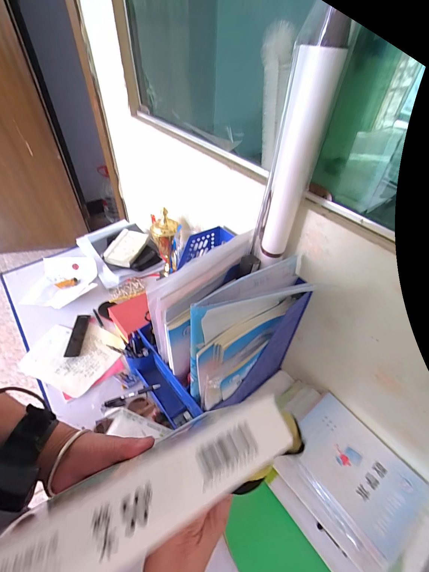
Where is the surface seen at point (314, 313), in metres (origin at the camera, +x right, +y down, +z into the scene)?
(0.193, 0.053, 0.510)

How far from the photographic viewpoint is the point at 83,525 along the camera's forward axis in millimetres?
123

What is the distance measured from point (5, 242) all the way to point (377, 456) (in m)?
2.066

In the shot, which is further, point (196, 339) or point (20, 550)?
point (196, 339)

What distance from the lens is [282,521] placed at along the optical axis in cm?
47.2

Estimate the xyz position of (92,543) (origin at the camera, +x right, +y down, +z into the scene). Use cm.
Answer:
(-5.6, 11.8, 12.1)

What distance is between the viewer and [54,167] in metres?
1.416

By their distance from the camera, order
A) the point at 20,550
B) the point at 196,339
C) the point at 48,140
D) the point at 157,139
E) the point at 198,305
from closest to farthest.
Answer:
the point at 20,550 < the point at 198,305 < the point at 196,339 < the point at 157,139 < the point at 48,140

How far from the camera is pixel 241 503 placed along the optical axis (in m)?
0.479

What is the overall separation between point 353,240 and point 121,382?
57.8 cm

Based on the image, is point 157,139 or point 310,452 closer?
point 310,452

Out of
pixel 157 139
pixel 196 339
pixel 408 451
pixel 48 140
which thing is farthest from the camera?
pixel 48 140

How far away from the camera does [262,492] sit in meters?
0.492

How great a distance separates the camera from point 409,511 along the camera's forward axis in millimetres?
432

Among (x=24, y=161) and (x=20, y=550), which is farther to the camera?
(x=24, y=161)

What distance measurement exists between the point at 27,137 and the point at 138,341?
51.28 inches

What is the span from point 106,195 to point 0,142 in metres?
0.628

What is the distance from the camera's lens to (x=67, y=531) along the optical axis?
0.398 feet

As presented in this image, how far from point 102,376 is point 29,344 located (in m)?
0.232

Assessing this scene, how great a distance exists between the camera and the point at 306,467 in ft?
1.560

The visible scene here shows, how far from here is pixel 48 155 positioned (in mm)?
1366

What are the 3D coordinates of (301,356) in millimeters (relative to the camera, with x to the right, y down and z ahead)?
(199, 163, 604)

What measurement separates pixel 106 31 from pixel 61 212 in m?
1.224
